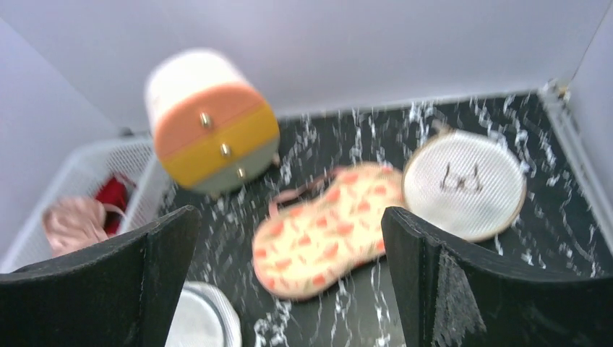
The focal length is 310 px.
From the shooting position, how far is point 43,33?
2.382ft

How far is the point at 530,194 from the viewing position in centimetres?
53.0

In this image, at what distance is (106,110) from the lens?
911 mm

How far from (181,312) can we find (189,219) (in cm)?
41.8

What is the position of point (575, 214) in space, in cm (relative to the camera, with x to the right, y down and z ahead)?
(42.9, 6.0, 49.4)

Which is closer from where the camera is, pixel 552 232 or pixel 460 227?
pixel 460 227

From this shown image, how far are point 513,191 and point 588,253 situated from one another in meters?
0.169

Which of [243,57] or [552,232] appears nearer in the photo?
[552,232]

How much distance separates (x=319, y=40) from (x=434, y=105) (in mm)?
294

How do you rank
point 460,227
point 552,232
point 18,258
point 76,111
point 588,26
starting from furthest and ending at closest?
point 76,111, point 18,258, point 588,26, point 552,232, point 460,227

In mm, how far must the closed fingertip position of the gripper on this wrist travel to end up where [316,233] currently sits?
398

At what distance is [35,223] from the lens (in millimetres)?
660

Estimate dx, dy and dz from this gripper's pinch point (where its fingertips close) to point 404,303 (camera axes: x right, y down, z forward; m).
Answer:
(0.046, 0.032, -0.028)

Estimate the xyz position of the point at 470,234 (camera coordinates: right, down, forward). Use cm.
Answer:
(23.1, 8.2, 44.2)

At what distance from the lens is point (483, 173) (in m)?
0.434

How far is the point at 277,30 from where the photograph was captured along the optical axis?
0.652m

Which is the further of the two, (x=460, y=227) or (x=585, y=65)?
(x=585, y=65)

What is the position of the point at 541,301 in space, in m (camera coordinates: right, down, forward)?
(0.040, 0.021, 0.053)

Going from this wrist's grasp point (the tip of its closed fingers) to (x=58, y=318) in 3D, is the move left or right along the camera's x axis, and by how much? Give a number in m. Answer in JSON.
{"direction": "left", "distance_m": 0.042}

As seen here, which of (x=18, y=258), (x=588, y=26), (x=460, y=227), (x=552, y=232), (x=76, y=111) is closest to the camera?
(x=460, y=227)

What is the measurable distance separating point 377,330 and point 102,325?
46.7 centimetres

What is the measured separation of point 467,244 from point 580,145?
656 millimetres

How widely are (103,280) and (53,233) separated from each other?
0.750 meters

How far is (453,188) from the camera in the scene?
44.8 cm

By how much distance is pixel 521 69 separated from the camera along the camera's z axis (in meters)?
0.651

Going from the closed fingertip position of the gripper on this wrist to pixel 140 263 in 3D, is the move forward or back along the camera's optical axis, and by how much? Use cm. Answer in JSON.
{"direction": "back", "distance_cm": 5.5}

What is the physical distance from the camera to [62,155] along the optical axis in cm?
81.0
